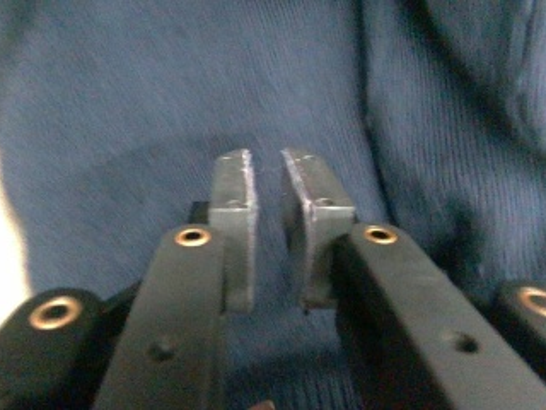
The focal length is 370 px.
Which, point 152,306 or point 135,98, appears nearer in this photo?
point 152,306

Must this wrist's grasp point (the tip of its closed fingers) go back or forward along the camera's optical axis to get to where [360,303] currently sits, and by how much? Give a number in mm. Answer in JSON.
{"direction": "back", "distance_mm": 36}

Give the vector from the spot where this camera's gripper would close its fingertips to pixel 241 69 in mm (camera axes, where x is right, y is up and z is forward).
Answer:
(-10, 51, 44)

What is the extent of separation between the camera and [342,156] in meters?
0.167

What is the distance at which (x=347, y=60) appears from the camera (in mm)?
166

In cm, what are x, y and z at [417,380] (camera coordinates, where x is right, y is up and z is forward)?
(2.0, -2.4, 5.3)

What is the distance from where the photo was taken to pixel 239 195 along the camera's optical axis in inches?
3.54

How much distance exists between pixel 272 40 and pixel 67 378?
142 millimetres

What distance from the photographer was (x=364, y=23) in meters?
0.163

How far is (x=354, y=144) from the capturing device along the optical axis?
169 millimetres

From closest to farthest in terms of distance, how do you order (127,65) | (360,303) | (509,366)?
(509,366), (360,303), (127,65)

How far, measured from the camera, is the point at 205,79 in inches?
5.89

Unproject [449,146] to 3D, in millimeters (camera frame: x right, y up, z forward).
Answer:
(74, 25, 161)

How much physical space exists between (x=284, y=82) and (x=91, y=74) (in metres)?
0.078

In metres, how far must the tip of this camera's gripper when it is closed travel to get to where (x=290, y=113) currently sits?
0.063

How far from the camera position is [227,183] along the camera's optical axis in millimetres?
96

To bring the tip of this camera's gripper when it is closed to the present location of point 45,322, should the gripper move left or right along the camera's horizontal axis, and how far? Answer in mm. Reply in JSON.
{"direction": "left", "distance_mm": 34}

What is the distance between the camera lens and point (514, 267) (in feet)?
0.531

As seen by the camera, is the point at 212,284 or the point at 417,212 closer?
the point at 212,284

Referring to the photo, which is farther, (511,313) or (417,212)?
(417,212)

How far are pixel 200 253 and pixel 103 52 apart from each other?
109 mm

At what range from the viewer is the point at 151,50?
0.143 meters

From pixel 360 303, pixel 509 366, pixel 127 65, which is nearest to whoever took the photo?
pixel 509 366

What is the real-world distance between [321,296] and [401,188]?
3.80 inches

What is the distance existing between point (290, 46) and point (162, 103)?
58 millimetres

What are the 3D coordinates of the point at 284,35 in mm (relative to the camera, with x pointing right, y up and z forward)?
(4, 70, 154)
